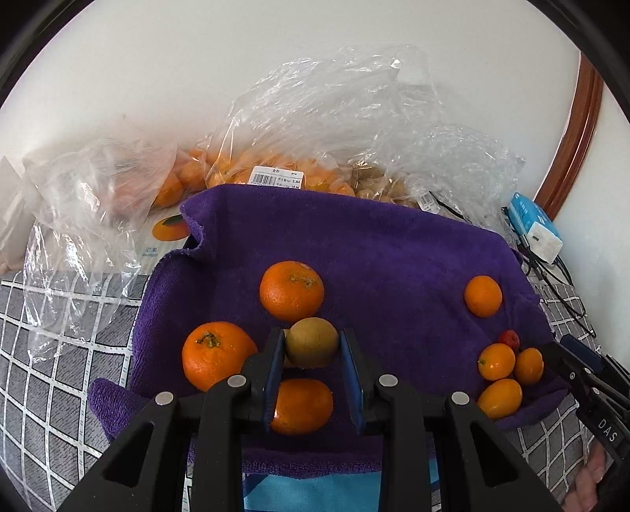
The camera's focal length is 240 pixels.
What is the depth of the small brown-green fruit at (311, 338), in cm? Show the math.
Real span ≈ 2.5 cm
Opposite edges: (311, 317), (313, 368)
Apparent span = √((313 − 311)² + (368 − 317)²) = 51 px
Depth = focal length × real span ÷ apparent span = 240 × 2.5 ÷ 51 = 11.8 cm
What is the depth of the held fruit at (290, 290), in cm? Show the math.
Real span ≈ 4.1 cm
Opposite edges: (259, 301), (322, 280)
Apparent span = √((322 − 259)² + (301 − 280)²) = 66 px
Depth = focal length × real span ÷ apparent span = 240 × 4.1 ÷ 66 = 14.9 cm
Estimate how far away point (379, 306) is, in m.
0.179
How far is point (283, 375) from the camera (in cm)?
13.4
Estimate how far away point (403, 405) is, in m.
0.064
